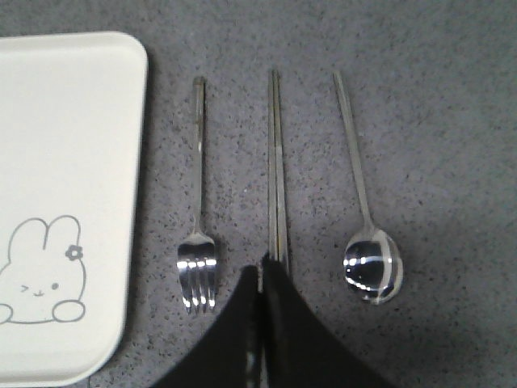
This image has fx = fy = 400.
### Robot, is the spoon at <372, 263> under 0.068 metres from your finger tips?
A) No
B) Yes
A) No

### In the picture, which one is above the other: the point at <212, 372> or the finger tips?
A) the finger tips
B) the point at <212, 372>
A) the finger tips

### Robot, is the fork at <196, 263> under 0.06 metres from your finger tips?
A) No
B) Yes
A) No

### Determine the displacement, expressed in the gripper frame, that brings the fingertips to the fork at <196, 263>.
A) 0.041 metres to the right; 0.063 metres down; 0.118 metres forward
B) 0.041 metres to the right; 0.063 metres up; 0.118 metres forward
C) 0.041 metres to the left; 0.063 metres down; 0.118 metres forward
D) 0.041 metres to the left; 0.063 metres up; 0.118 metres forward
C) 0.041 metres to the left; 0.063 metres down; 0.118 metres forward

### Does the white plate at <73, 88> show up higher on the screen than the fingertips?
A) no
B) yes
B) yes

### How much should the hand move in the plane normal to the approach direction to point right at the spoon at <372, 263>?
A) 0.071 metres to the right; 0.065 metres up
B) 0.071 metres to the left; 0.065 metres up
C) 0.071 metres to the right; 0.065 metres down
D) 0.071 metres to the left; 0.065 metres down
C) 0.071 metres to the right; 0.065 metres down

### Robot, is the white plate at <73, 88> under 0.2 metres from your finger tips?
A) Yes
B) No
B) No

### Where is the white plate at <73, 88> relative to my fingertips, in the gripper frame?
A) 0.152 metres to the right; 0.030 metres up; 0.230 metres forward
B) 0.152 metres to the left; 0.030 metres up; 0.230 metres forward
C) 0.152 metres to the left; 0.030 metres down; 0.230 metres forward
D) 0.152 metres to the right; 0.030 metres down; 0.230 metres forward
B) 0.152 metres to the left; 0.030 metres up; 0.230 metres forward

